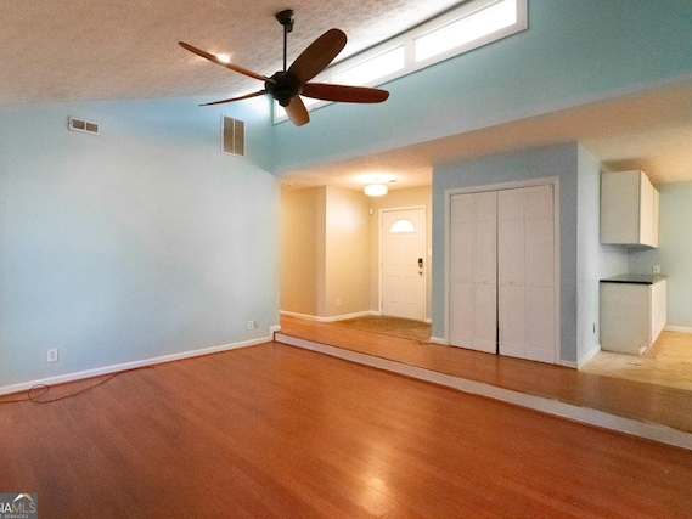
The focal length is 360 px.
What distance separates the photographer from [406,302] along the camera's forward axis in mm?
6857

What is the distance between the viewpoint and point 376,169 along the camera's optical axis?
5.28 meters

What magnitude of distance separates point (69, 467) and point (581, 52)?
189 inches

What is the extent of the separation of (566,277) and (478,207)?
4.32 feet

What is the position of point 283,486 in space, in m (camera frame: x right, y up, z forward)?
(-0.36, -1.34, 2.13)

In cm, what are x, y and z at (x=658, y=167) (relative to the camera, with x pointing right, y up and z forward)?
(421, 124, 483)

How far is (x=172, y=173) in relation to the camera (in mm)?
4641

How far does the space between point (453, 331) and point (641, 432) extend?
233cm

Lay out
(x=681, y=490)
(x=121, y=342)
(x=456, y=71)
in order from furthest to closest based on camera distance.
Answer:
(x=121, y=342)
(x=456, y=71)
(x=681, y=490)

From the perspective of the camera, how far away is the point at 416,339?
17.0 ft

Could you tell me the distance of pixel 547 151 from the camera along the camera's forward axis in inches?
159

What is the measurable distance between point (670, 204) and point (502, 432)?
568 centimetres

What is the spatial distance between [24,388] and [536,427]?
479 cm

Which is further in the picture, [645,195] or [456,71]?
[645,195]

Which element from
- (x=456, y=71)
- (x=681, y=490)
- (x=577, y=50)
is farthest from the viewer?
(x=456, y=71)

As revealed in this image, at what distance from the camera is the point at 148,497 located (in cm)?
203

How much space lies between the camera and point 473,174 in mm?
4635

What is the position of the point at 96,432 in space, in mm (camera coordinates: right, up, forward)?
(-1915, -1328, 2792)

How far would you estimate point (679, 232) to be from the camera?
584 centimetres

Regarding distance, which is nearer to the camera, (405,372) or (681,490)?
(681,490)

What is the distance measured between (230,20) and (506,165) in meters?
3.34

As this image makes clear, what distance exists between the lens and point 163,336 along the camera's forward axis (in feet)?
15.2
